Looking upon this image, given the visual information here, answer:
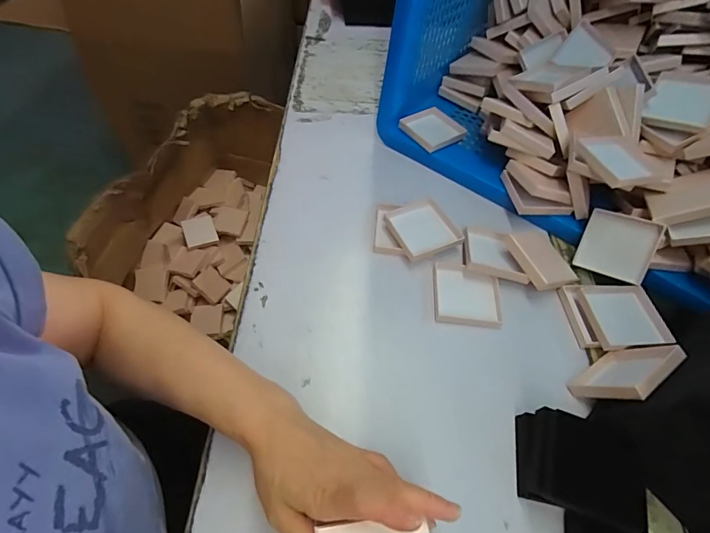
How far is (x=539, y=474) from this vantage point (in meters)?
0.329

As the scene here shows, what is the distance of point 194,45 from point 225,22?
0.683 feet

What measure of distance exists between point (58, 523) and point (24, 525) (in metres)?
0.013

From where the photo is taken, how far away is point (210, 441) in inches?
13.98

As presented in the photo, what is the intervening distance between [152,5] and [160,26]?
0.088m

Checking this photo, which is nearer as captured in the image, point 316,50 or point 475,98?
point 475,98

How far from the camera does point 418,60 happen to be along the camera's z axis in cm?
56.2

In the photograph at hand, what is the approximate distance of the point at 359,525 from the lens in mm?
266

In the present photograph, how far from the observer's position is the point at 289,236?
19.81 inches

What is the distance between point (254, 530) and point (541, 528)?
247 millimetres

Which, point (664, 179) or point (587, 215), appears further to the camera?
point (587, 215)

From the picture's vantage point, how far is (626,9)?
0.585 meters

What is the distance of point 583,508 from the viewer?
310mm

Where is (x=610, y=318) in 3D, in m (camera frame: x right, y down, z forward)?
(0.293, 0.060, 0.448)

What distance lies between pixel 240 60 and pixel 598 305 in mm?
1644

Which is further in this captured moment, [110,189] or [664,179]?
[110,189]

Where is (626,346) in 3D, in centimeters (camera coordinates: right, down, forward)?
(28.8, 8.5, 41.5)

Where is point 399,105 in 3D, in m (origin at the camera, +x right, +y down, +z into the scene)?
(0.067, -0.243, 0.589)

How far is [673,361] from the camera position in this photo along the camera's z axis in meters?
0.366

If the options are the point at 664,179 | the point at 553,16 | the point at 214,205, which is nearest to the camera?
the point at 664,179

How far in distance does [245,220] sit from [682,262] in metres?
0.941

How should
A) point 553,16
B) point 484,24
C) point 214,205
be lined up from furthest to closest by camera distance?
point 214,205 > point 484,24 > point 553,16

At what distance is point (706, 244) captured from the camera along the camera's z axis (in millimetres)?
455
